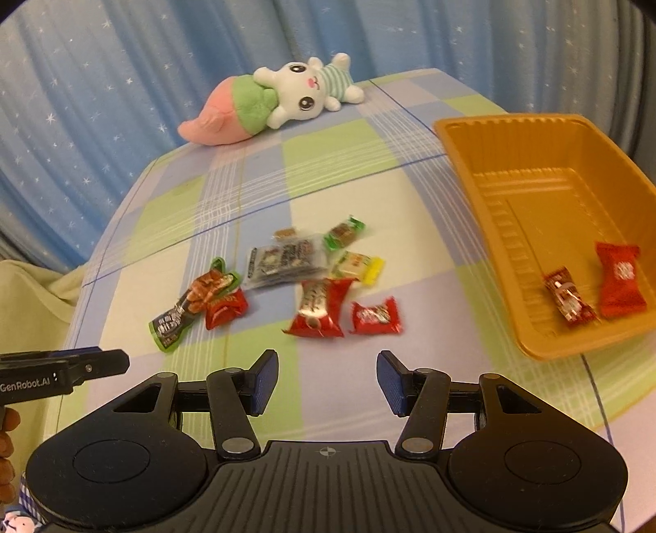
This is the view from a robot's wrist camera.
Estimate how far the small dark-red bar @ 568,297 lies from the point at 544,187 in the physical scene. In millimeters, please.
162 millimeters.
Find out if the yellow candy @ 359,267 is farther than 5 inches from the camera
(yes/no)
Yes.
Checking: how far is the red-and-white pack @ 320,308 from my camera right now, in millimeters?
232 millimeters.
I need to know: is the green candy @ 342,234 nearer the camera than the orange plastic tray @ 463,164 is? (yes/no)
No.
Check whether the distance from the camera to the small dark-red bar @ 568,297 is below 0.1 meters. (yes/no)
No.
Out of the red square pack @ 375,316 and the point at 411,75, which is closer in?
The red square pack @ 375,316.
